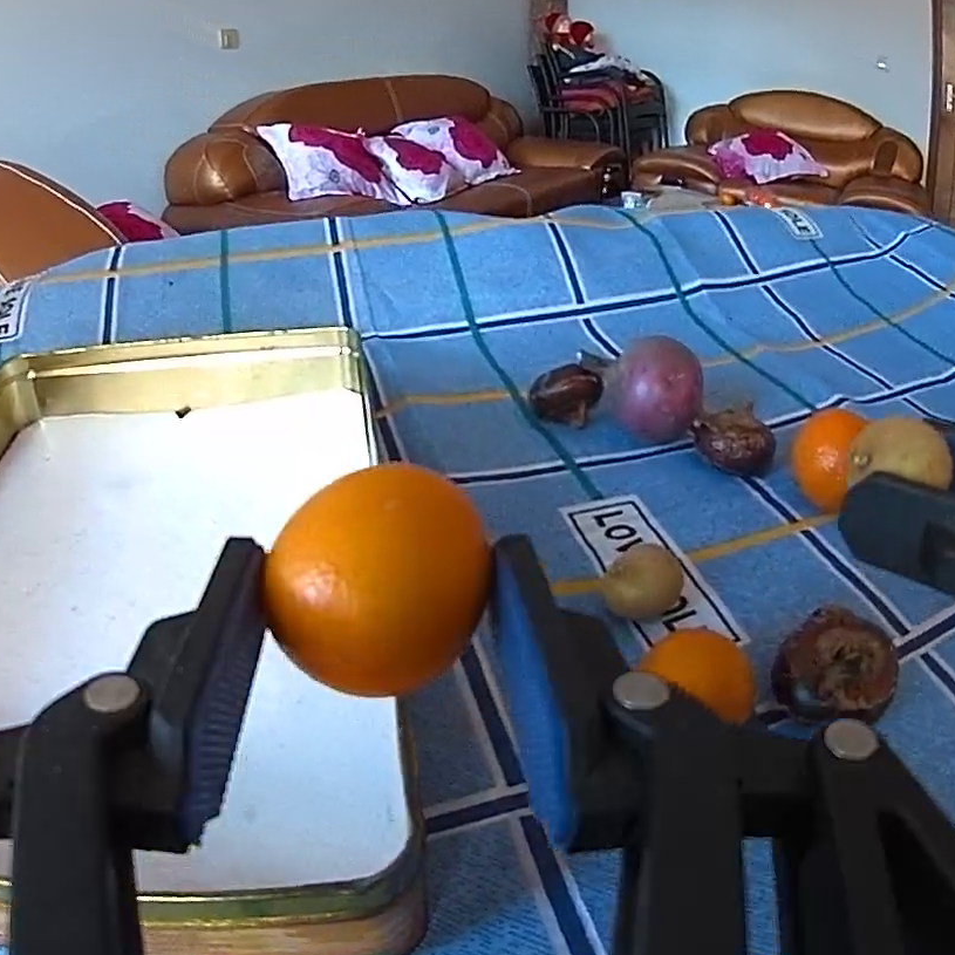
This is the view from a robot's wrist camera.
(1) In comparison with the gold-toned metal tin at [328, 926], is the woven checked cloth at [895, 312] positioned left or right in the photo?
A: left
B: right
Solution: B
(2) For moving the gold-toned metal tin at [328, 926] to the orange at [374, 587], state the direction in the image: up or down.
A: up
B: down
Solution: A
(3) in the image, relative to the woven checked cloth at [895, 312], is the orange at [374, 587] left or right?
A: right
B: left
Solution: B
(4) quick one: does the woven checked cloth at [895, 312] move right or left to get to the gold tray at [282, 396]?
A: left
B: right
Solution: A
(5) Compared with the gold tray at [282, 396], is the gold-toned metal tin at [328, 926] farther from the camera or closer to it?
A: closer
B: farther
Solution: A
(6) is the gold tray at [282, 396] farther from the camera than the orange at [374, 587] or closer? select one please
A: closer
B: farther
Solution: B
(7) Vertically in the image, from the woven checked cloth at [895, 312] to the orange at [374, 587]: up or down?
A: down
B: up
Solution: A
